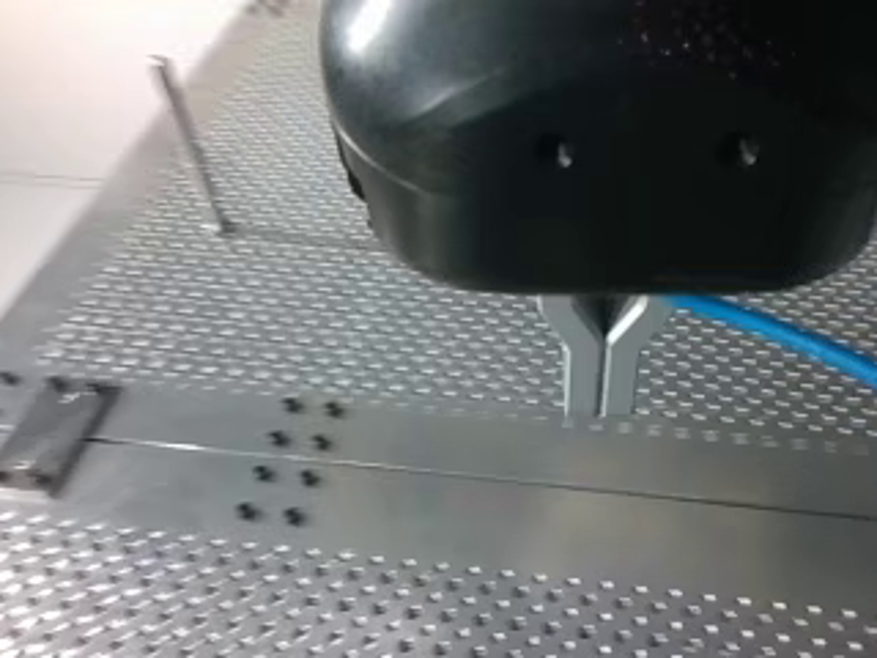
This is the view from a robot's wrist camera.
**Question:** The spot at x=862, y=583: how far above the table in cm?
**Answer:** 0.0 centimetres

